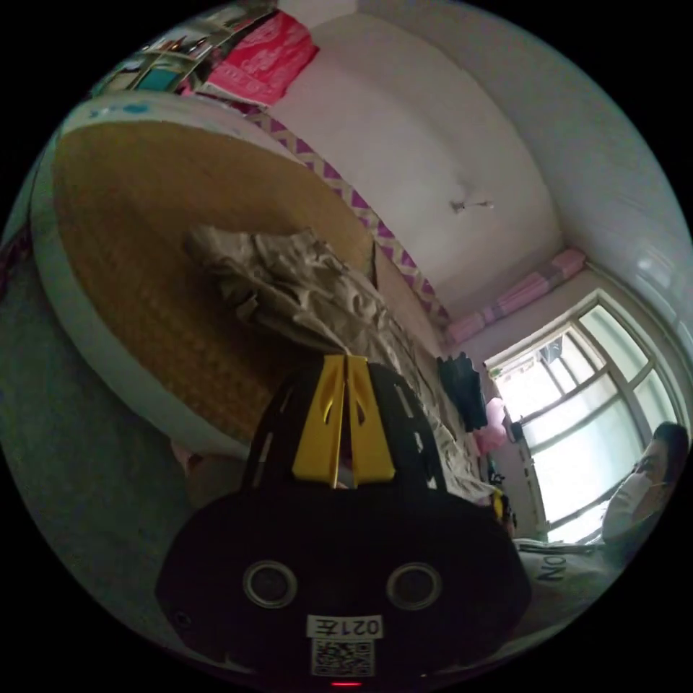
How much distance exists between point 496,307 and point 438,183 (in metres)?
1.524

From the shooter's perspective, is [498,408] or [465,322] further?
[465,322]

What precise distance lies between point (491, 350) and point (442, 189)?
1.796 meters

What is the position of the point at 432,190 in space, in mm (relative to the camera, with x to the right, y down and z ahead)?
(801, -1589, 1542)

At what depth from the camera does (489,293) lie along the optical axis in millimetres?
2194

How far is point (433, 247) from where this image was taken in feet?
6.440

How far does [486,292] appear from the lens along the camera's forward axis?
2193 millimetres

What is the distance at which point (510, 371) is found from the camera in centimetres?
189.7

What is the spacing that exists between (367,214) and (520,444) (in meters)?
2.579

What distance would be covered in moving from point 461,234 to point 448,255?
11.43 inches

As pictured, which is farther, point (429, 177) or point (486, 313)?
point (486, 313)

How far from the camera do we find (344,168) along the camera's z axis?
57.79 inches

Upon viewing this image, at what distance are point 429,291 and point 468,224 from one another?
35.41 inches

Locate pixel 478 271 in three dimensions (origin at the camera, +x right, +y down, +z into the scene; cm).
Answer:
(152.6, -95.8, 203.8)

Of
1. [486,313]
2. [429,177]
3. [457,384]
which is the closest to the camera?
[457,384]

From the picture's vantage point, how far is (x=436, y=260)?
6.750ft

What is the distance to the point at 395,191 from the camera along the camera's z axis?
5.273ft

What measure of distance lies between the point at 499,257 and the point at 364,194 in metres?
1.687

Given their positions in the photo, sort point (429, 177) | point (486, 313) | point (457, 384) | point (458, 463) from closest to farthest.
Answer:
1. point (458, 463)
2. point (457, 384)
3. point (429, 177)
4. point (486, 313)

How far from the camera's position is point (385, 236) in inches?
75.28

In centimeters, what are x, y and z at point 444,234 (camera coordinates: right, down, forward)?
(100.1, -124.7, 184.2)

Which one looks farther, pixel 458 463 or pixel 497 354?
pixel 497 354

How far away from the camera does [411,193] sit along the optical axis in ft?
5.258
